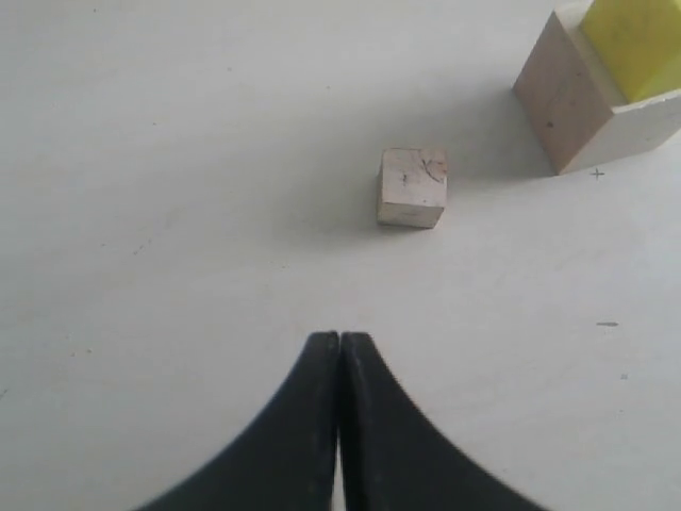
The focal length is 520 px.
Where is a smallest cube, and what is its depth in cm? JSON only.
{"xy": [412, 178], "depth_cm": 32.7}
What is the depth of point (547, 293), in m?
0.342
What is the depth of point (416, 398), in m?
0.318
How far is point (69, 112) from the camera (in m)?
0.387
